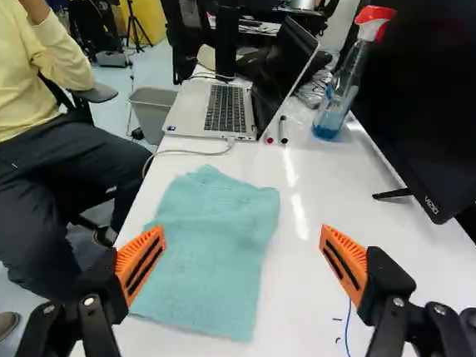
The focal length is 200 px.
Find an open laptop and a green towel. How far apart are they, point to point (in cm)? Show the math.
Open laptop: at (225, 107), depth ≈ 55.8 cm
Green towel: at (206, 245), depth ≈ 26.2 cm
Gap in the image plane ≈ 29.6 cm
Depth gap = 55.8 − 26.2 = 29.6 cm
Straight-line distance = √(gap in the image plane² + depth gap²) = √(29.6² + 29.6²) = 41.9 cm
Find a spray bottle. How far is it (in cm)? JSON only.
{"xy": [337, 98], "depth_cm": 45.6}
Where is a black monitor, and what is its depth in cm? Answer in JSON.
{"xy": [438, 96], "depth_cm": 31.2}
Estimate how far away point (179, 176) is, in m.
0.353
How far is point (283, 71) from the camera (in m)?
0.451
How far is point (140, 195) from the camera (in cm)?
34.1
